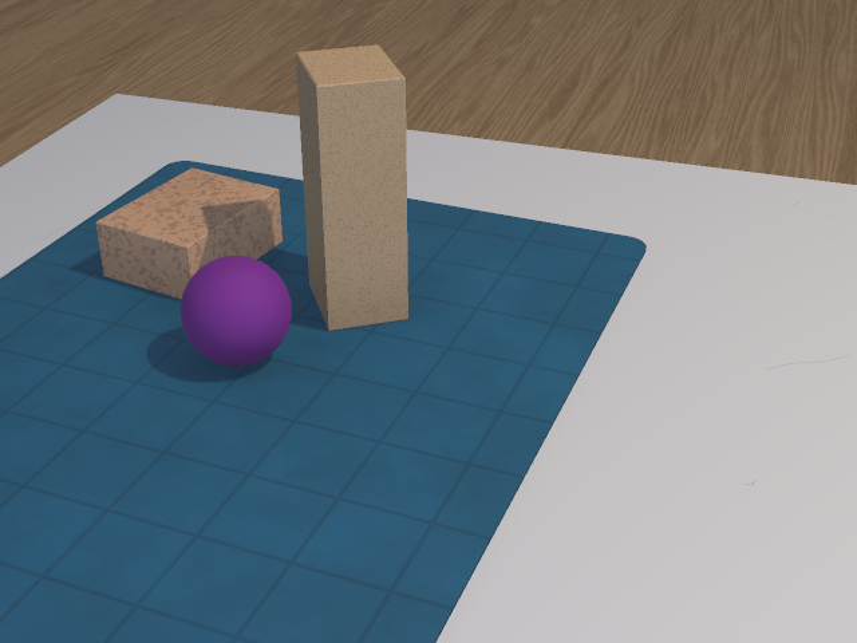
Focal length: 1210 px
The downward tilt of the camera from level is 31°.
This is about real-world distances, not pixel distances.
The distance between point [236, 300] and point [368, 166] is 9.7 cm.
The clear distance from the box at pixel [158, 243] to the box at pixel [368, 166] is 4.5 cm.
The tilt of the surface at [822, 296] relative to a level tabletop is 0°.
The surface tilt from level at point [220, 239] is 90°.
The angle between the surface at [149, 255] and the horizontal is 90°.
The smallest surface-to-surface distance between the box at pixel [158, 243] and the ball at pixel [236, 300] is 3.7 cm.
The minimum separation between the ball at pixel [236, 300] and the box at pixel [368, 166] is 2.3 cm.
